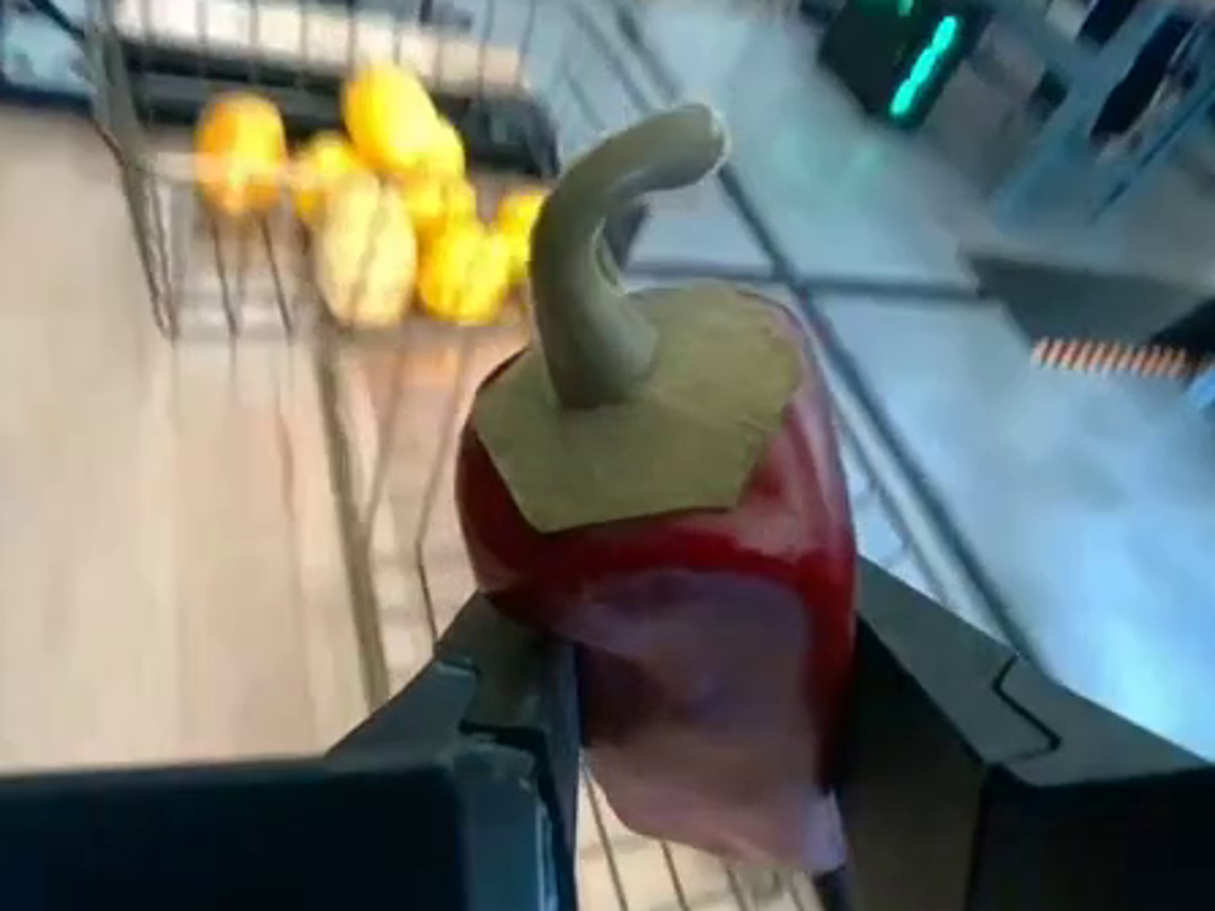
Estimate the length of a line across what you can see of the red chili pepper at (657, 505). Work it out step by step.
Real span ≈ 3.5 cm
Edges: (468, 541), (842, 471)
Span in pixels = sqrt((842 - 468)^2 + (541 - 471)^2) = 380 px
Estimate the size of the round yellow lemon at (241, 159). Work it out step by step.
Real span ≈ 7.1 cm
Edges: (241, 93), (241, 216)
Span in pixels = 216 - 93 = 123 px
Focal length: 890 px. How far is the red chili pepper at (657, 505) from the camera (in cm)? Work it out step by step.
Distance from the camera = focal length * real span / span in pixels = 890 * 3.5 / 380 = 8.2 cm
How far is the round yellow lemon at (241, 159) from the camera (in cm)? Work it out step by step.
Distance from the camera = focal length * real span / span in pixels = 890 * 7.1 / 123 = 51.4 cm
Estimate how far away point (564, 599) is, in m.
0.079
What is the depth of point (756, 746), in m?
0.091
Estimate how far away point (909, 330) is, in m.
2.360
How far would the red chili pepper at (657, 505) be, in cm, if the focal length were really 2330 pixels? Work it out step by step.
Distance from the camera = focal length * real span / span in pixels = 2330 * 3.5 / 380 = 21.5 cm
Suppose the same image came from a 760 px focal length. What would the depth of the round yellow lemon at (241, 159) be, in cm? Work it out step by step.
Distance from the camera = focal length * real span / span in pixels = 760 * 7.1 / 123 = 43.9 cm
